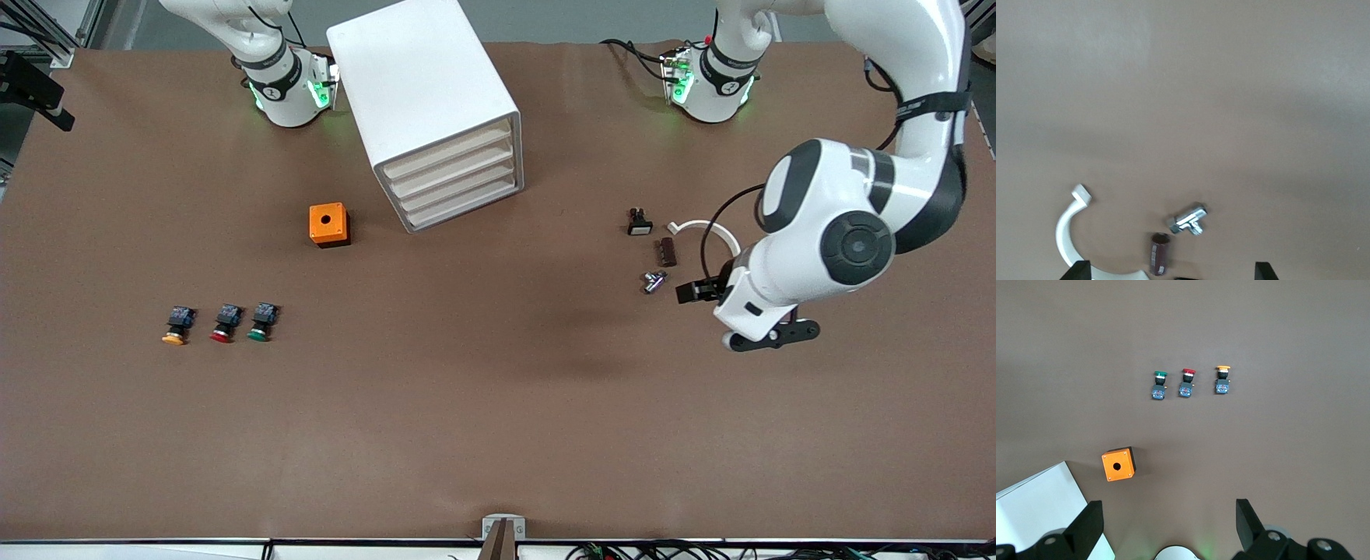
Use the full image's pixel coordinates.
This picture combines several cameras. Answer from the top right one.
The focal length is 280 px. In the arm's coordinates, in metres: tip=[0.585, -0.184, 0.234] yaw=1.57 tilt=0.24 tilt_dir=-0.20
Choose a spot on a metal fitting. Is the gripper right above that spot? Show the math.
Metal fitting: pixel (1191, 218)
Going straight down, the gripper lands at: (1190, 162)
Gap right in the picture ≈ 0.001 m
Gap up in the picture ≈ -0.080 m
Picture right, in the arm's axes = (cos(yaw), sin(yaw)) = (cos(1.57), sin(1.57)) = (0.001, 1.000)
Picture up, in the arm's axes = (-sin(yaw), cos(yaw)) = (-1.000, 0.001)
Move = gap right × picture right + gap up × picture up = 0.001 × (0.001, 1.000) + (-0.080) × (-1.000, 0.001) = (0.080, 0.001) m
New position = tip + move = (0.585, -0.184) + (0.080, 0.001) = (0.665, -0.183) m
Length of the move = √(0.080² + 0.001²) = 0.080 m
Lined up (within 0.02 m)? 0.080 ≥ 0.02, so no
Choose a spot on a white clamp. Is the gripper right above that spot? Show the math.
White clamp: pixel (1064, 239)
Going straight down, the gripper lands at: (1190, 162)
Gap right in the picture ≈ -0.200 m
Gap up in the picture ≈ -0.123 m
Picture right, in the arm's axes = (cos(yaw), sin(yaw)) = (cos(1.57), sin(1.57)) = (0.001, 1.000)
Picture up, in the arm's axes = (-sin(yaw), cos(yaw)) = (-1.000, 0.001)
Move = gap right × picture right + gap up × picture up = -0.200 × (0.001, 1.000) + (-0.123) × (-1.000, 0.001) = (0.123, -0.200) m
New position = tip + move = (0.585, -0.184) + (0.123, -0.200) = (0.708, -0.384) m
Length of the move = √(0.123² + (-0.200)²) = 0.235 m
Lined up (within 0.02 m)? 0.235 ≥ 0.02, so no
